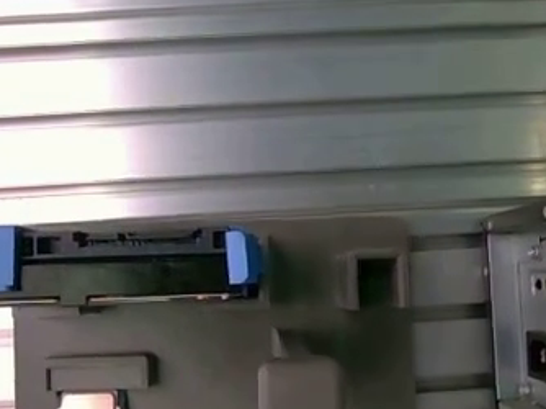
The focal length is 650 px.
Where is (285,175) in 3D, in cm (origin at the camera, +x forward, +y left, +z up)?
(36.7, -0.7, 1.6)

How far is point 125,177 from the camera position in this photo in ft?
1.201

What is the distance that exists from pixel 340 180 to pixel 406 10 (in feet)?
0.345

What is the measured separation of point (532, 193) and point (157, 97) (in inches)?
8.63

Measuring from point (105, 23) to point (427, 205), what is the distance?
209 millimetres

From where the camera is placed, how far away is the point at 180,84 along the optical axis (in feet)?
1.221

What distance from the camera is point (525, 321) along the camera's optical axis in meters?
0.338

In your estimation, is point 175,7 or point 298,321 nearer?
point 298,321

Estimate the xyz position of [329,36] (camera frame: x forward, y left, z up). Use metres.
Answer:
(0.376, -0.032, 0.095)

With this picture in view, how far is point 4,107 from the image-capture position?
370 mm

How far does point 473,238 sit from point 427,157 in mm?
52

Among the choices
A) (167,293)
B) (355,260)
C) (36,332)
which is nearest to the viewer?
(167,293)

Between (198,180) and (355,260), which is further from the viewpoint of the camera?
(198,180)

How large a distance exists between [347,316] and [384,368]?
3.6cm

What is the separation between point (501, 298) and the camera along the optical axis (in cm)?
34.9

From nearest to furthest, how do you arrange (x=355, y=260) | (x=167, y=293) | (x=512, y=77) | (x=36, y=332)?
1. (x=167, y=293)
2. (x=355, y=260)
3. (x=36, y=332)
4. (x=512, y=77)

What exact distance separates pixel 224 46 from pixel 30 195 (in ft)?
0.452

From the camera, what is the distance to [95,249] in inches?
8.13

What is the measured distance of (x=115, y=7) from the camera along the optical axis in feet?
1.236

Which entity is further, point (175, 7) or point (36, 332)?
point (175, 7)

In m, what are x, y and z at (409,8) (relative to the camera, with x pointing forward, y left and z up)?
(0.378, -0.078, 0.111)

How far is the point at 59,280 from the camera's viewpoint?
0.205m

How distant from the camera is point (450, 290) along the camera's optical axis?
360mm
